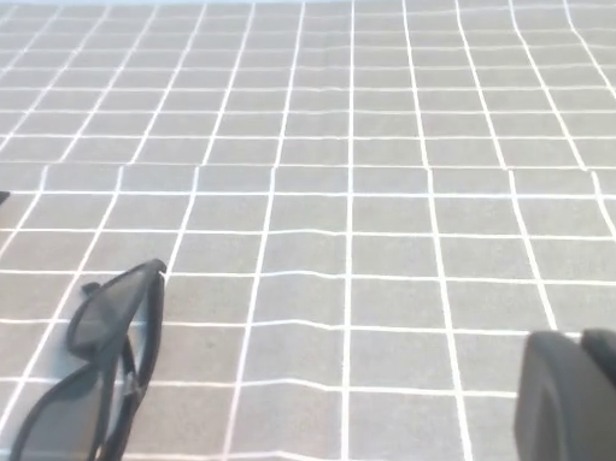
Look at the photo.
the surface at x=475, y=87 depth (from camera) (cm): 60
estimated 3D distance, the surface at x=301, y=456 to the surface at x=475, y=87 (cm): 40
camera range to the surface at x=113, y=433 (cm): 29
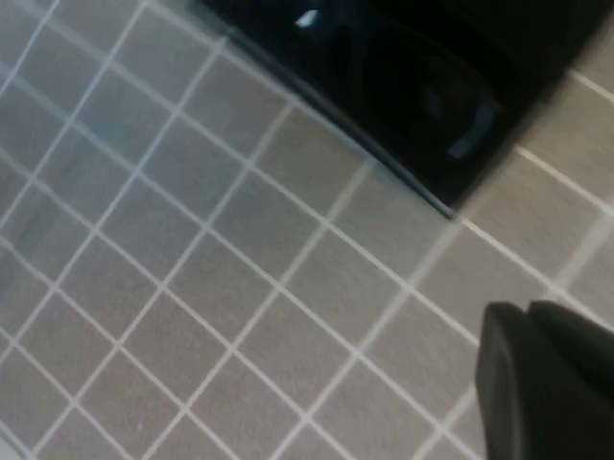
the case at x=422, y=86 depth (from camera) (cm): 26
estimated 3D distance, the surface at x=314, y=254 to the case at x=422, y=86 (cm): 9
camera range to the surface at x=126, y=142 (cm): 30
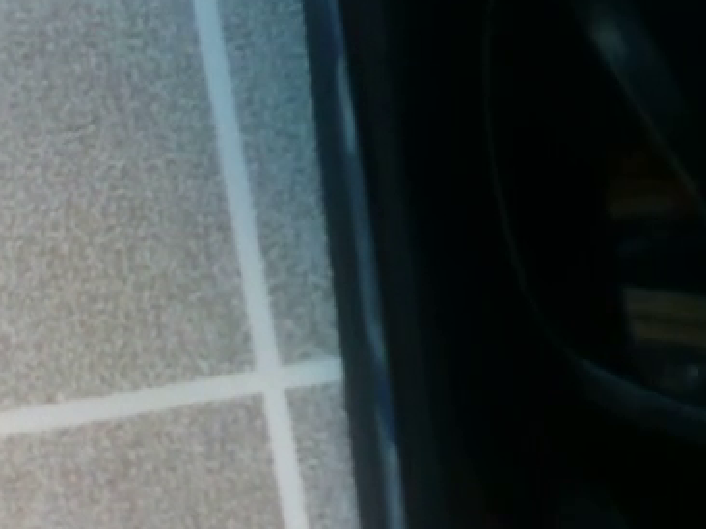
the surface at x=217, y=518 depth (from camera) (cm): 13
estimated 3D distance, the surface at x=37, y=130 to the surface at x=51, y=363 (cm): 3
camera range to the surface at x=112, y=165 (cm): 13
